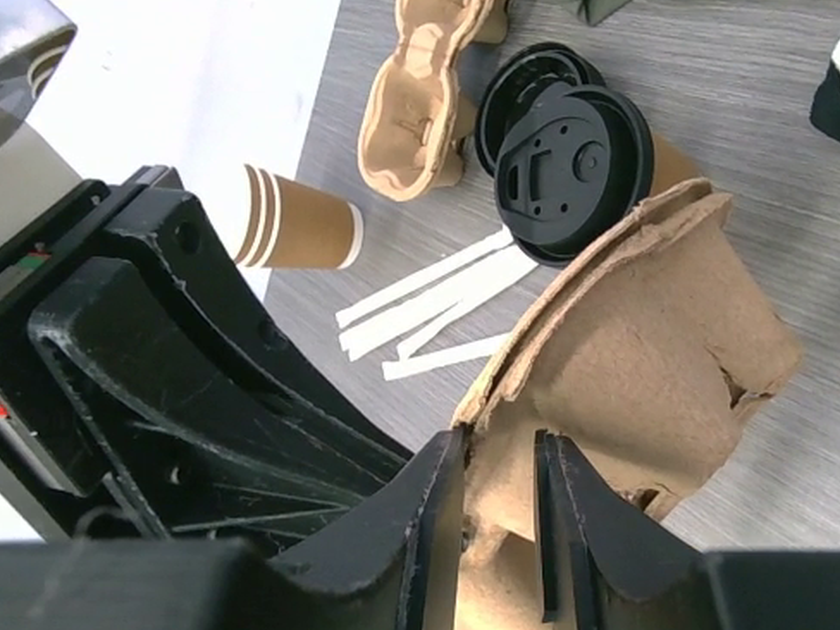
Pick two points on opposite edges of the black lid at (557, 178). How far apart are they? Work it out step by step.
Actual size ≈ 8.0 cm
Opposite edges: (508, 224), (635, 107)
Apparent size = √((635 − 508)² + (224 − 107)²) = 173 px
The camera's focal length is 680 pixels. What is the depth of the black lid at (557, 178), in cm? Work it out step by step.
Depth = focal length × actual size / apparent size = 680 × 8.0 / 173 = 31.4 cm
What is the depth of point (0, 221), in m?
0.143
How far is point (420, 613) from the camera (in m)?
0.078
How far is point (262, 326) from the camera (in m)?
0.178
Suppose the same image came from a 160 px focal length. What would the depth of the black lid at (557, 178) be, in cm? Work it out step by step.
Depth = focal length × actual size / apparent size = 160 × 8.0 / 173 = 7.4 cm
